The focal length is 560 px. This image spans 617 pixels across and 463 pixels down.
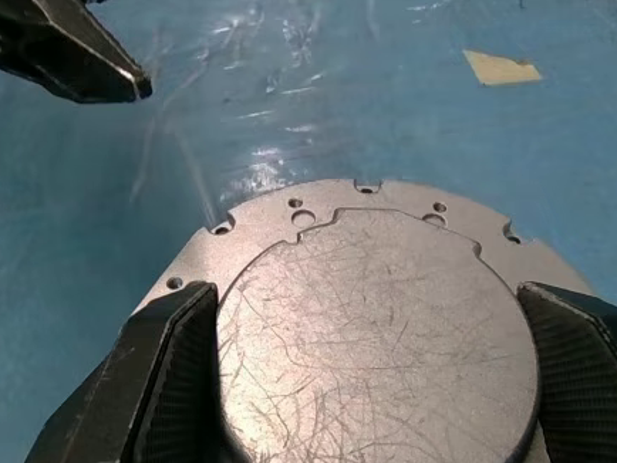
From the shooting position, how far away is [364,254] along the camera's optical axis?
0.336 feet

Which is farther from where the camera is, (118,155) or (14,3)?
(118,155)

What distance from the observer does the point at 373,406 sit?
0.266 ft

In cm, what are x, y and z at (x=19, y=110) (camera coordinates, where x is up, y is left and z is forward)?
(5.5, 13.0, 25.2)

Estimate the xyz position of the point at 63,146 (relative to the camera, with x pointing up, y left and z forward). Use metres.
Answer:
(0.034, 0.099, 0.227)

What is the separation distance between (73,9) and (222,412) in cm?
7.6

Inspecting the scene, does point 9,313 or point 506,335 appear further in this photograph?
point 9,313

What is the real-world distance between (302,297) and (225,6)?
24.6 centimetres

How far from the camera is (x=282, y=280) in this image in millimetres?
99

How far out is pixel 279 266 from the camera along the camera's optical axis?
10.1cm

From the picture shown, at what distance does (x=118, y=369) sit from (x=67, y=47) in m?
0.061

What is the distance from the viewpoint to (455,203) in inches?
4.72

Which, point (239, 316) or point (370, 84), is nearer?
point (239, 316)

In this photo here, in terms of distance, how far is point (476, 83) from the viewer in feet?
0.746

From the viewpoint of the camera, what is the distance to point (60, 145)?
0.750 ft

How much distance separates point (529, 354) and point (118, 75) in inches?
3.29

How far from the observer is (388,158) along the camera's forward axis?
202mm

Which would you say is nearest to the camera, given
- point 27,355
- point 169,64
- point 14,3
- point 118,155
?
point 14,3

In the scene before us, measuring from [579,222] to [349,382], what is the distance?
0.394 ft

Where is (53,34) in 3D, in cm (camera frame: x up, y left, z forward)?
(3.5, 4.5, 10.0)

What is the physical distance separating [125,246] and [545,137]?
0.494 ft

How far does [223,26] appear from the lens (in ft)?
0.929

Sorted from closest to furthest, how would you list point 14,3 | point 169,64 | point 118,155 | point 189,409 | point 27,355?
1. point 189,409
2. point 14,3
3. point 27,355
4. point 118,155
5. point 169,64
